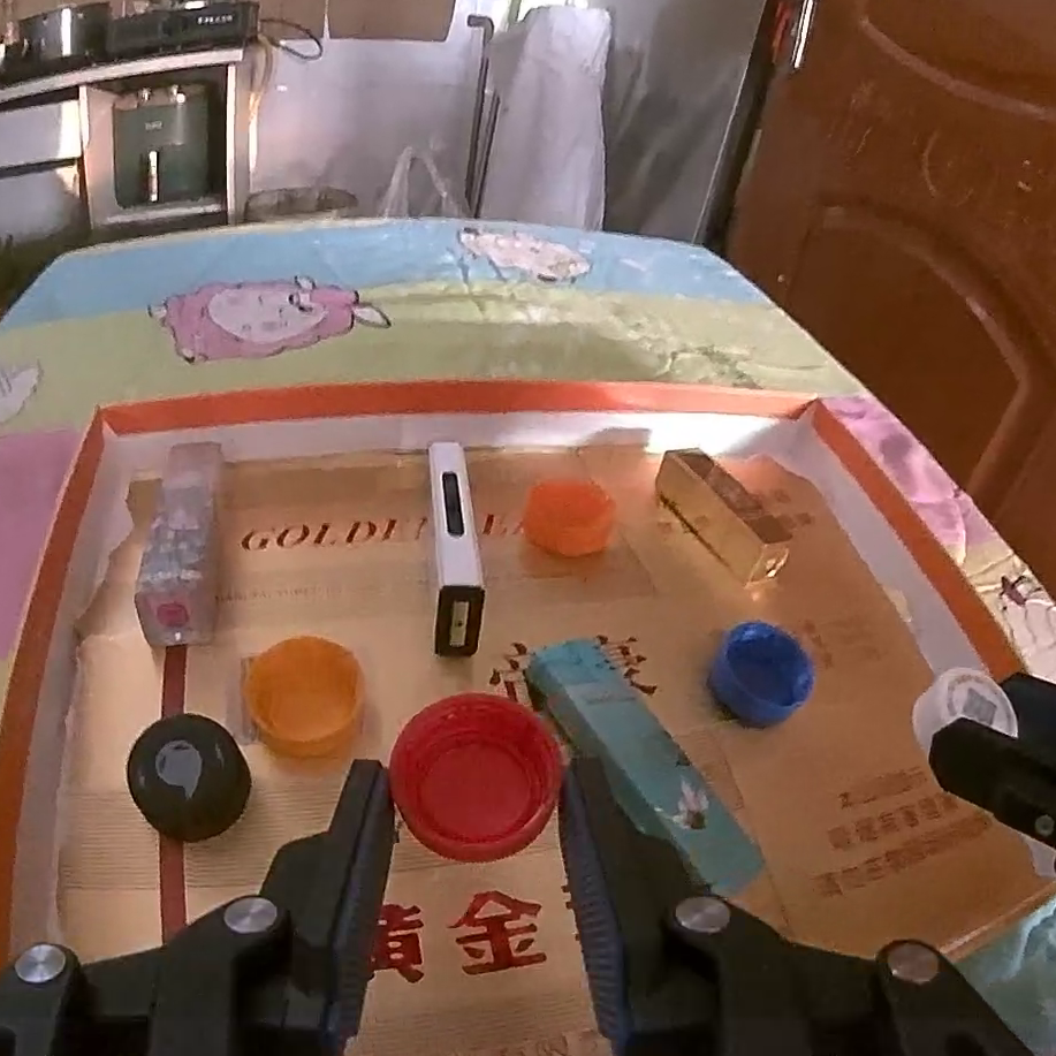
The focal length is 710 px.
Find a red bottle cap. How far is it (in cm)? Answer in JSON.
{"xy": [477, 813], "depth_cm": 12.0}
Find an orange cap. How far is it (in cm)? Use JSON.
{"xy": [571, 516], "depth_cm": 23.3}
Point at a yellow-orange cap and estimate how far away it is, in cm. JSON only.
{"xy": [304, 694], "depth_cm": 17.3}
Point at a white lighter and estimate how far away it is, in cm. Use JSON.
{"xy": [456, 548], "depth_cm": 19.0}
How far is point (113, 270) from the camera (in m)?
0.40
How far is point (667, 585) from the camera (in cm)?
23.0
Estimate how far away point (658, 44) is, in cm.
120.6
